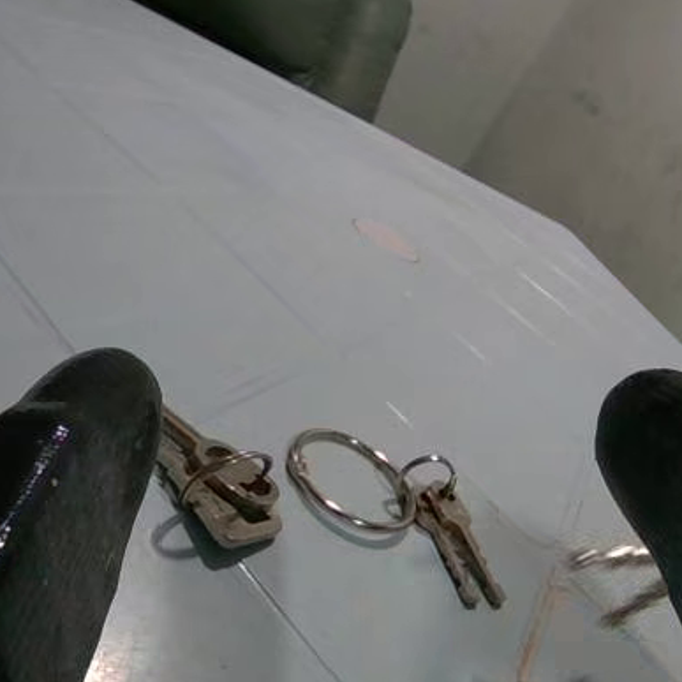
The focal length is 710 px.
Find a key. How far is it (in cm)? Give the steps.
Location: (441, 511)
Endpoints: (425, 486), (492, 606)
Size in the image = √((492 − 425)² + (606 − 486)²) = 137 px
True size ≈ 4.0 cm
Depth = focal length × true size ÷ size in the image = 710 × 4.0 ÷ 137 = 20.7 cm
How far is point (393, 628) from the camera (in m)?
0.175
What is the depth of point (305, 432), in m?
0.222
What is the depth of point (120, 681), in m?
0.128
